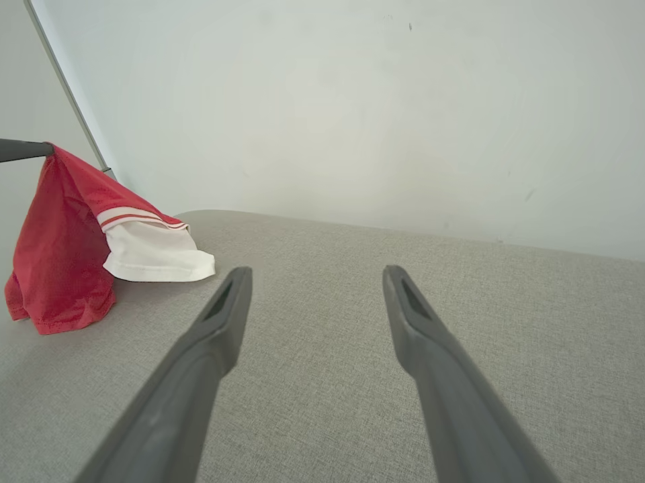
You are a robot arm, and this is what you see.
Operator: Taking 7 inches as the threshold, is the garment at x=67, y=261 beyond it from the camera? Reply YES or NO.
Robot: YES
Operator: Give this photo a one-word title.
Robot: Laundry
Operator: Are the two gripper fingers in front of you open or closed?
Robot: Open
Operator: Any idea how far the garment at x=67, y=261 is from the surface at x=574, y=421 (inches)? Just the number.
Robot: 18.9
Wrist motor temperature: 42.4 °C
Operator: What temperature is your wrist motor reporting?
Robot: 42.4 °C
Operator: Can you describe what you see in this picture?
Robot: A red and white piece of fabric hangs from a dark gripper on the left, above a grey textured surface with a pale wall behind it, while two grey gripper fingers reach in from the bottom.
